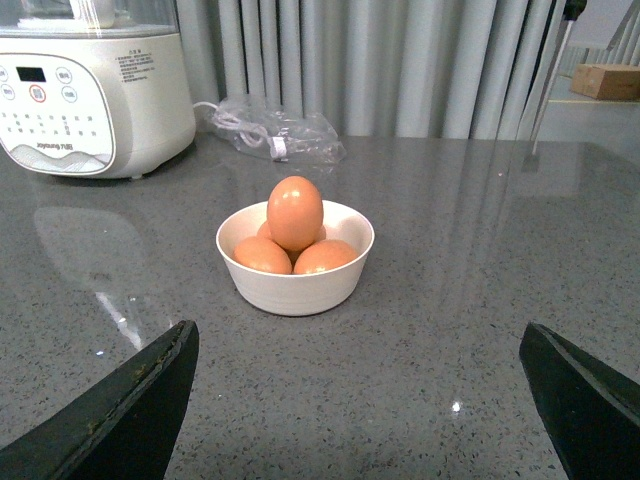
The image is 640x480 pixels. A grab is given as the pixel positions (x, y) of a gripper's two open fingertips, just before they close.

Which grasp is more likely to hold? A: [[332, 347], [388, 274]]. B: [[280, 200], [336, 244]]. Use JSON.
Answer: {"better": "B", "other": "slips"}

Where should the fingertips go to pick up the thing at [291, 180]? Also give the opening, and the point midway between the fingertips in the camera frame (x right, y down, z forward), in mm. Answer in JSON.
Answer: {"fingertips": [[219, 211], [330, 215]], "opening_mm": 90, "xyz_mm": [-37, -25, 320]}

